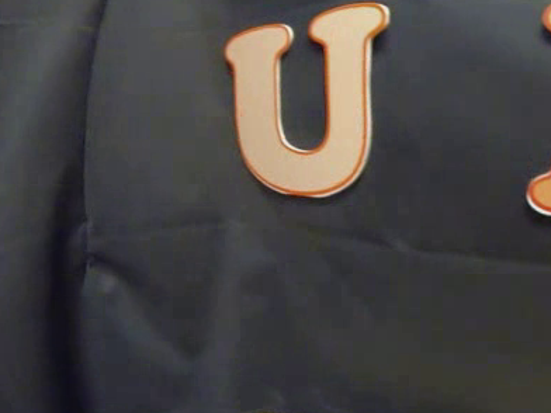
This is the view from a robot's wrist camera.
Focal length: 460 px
Of the spot at pixel (198,100) and the spot at pixel (331,77), nearest the camera position is the spot at pixel (331,77).
distance from the spot at pixel (239,174) to the spot at pixel (331,77) is roughly 21.8 cm
Measured from the camera, the spot at pixel (524,330) is 52.4 cm away.
Of the spot at pixel (509,253) and the spot at pixel (115,177), the camera is closer to the spot at pixel (509,253).
The distance from the camera to the spot at pixel (221,205) is 73.8 cm.
The spot at pixel (239,174) is at a depth of 72.3 cm.
